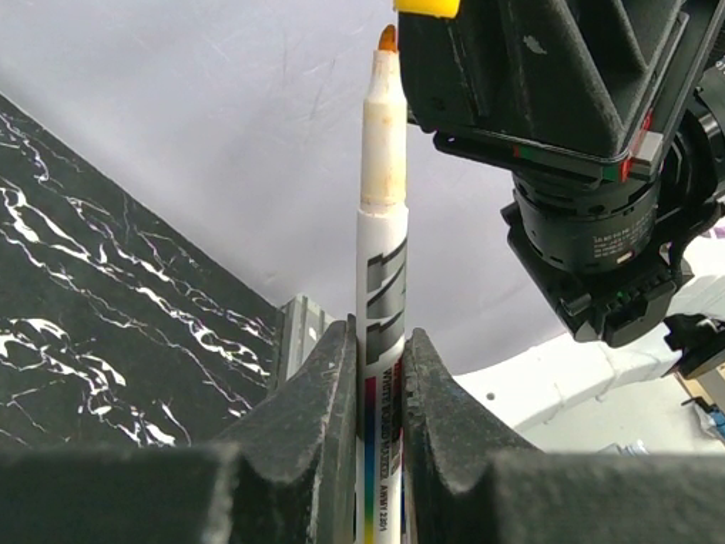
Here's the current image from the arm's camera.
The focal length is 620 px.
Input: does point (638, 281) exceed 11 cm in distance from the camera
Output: yes
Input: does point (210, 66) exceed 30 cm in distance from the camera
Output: yes
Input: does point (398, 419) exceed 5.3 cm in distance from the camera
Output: yes
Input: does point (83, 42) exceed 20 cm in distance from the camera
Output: yes
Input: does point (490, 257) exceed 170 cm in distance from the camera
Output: no
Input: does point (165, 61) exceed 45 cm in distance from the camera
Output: yes
